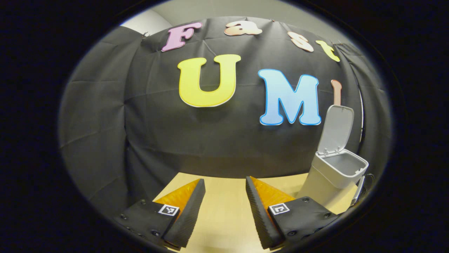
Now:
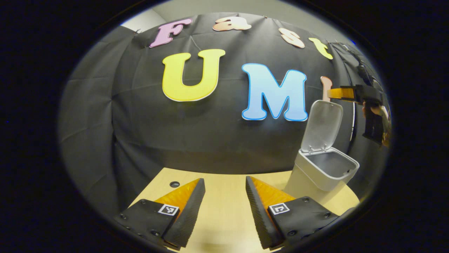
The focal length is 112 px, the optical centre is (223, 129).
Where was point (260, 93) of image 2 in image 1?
[277, 99]
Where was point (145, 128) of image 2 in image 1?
[160, 133]
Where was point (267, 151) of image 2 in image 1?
[283, 155]
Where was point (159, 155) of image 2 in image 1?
[175, 160]
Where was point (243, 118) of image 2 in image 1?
[261, 123]
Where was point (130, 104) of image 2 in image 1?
[144, 109]
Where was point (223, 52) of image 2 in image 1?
[239, 58]
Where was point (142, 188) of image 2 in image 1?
[155, 193]
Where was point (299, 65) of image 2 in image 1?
[310, 70]
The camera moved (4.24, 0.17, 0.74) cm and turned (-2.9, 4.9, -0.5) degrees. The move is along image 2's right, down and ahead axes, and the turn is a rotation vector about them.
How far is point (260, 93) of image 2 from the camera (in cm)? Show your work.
Same point in image 1: (277, 99)
Lens distortion: too large to triangulate
Depth by eye ≈ 48.2 cm
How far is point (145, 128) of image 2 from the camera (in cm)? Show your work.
Same point in image 1: (160, 133)
Lens distortion: too large to triangulate
Depth by eye ≈ 54.3 cm
